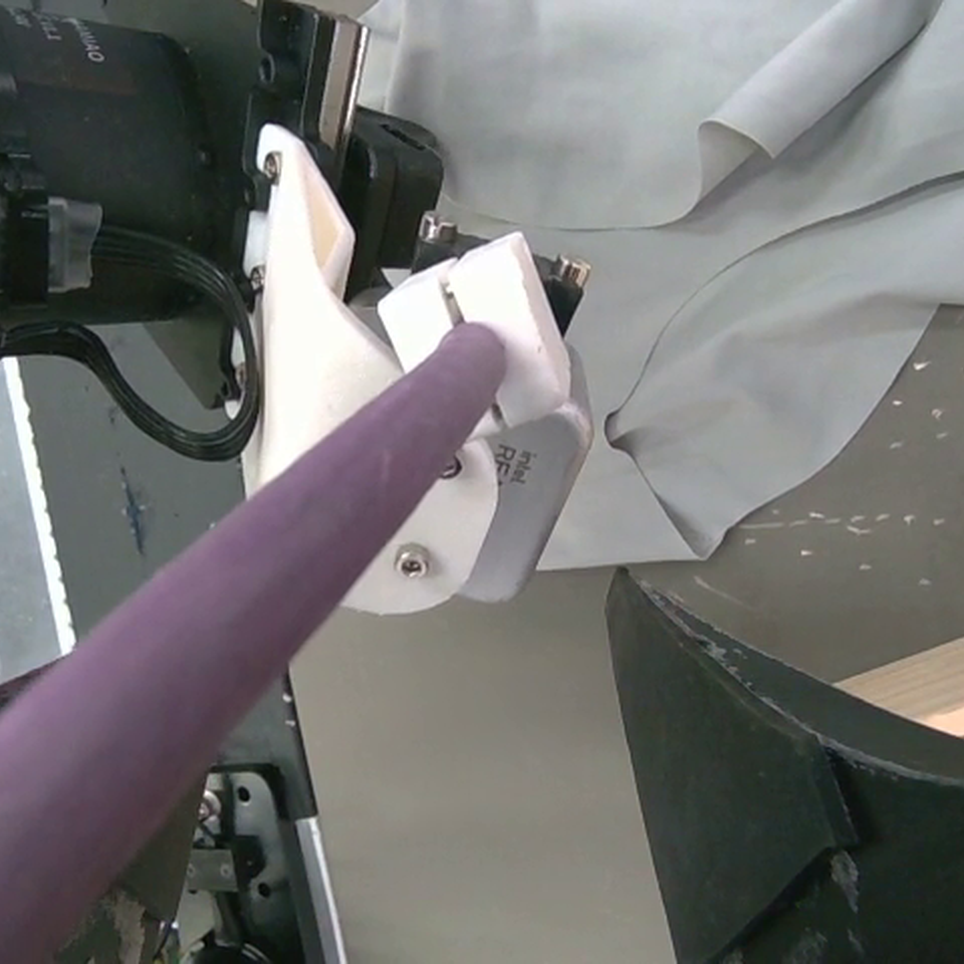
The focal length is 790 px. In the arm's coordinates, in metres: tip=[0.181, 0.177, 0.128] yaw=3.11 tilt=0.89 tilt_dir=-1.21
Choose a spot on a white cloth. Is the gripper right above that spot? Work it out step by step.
White cloth: at (792, 181)
Going straight down, the gripper lands at: (582, 526)
Gap right in the picture ≈ 0.060 m
Gap up in the picture ≈ 0.102 m
Picture right, in the arm's axes = (cos(yaw), sin(yaw)) = (cos(3.11), sin(3.11)) = (-1.000, 0.032)
Picture up, in the arm's axes = (-sin(yaw), cos(yaw)) = (-0.032, -1.000)
Move = gap right × picture right + gap up × picture up = 0.060 × (-1.000, 0.032) + 0.102 × (-0.032, -1.000) = (-0.063, -0.100) m
New position = tip + move = (0.181, 0.177) + (-0.063, -0.100) = (0.118, 0.077) m
Distance to move = √((-0.063)² + (-0.100)²) = 0.118 m
Lined up (within 0.02 m)? 0.118 ≥ 0.02, so no
